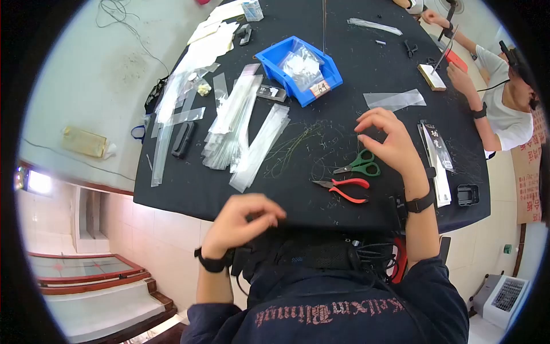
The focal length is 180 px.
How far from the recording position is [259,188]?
14.47 inches

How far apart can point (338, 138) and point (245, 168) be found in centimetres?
21.2

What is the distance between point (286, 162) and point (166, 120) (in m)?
0.420

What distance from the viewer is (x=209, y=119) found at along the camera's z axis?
0.422m

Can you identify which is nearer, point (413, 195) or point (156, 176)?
point (413, 195)

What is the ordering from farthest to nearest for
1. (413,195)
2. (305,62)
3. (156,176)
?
(156,176) → (305,62) → (413,195)

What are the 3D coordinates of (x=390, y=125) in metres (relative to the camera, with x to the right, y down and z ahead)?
(0.179, -0.097, 0.249)

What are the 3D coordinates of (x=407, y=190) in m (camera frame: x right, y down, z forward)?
(0.218, 0.012, 0.259)

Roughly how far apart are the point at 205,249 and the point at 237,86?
0.406 m

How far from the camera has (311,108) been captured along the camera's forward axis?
0.382 meters

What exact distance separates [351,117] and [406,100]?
18.0cm

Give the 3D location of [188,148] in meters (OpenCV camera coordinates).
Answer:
(-0.259, -0.094, 0.414)

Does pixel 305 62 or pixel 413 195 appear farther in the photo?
pixel 305 62

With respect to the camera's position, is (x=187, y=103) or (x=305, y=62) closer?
(x=305, y=62)

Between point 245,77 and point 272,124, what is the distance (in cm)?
18.5

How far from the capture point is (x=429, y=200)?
0.243 metres

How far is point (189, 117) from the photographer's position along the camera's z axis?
432 mm

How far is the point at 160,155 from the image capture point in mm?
425

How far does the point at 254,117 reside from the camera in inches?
15.80

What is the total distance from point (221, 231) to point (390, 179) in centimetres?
33.7

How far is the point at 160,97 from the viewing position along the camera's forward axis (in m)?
0.474

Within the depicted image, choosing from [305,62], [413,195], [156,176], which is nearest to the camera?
[413,195]

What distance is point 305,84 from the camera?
0.361m
